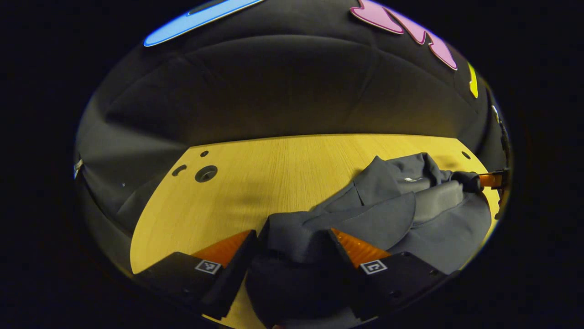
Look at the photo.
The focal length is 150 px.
Question: How far back from the lens is the point at <306, 145>? A rough figure will do.
Answer: ~13 inches

Question: is the point at <336, 238> nearer to camera compared to the point at <247, 105>
Answer: Yep

Question: How far away does the pale wooden table at pixel <283, 169> sit from the point where this was shot? A rough figure will do.
Answer: ~10 inches

Question: What's the range from the camera to the point at <385, 164>? A rough figure will do.
Answer: ~9 inches

